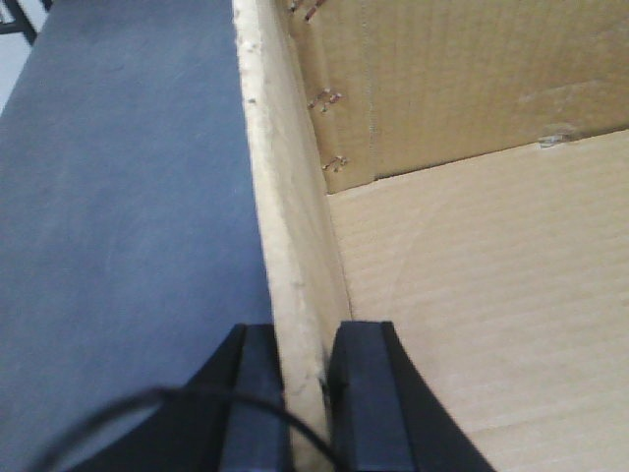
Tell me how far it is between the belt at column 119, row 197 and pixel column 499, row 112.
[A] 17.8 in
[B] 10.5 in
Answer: A
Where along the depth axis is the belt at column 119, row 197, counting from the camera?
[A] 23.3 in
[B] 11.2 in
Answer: A
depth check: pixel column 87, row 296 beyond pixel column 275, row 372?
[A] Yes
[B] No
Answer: A
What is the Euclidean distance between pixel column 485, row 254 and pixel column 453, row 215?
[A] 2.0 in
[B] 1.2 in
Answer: B
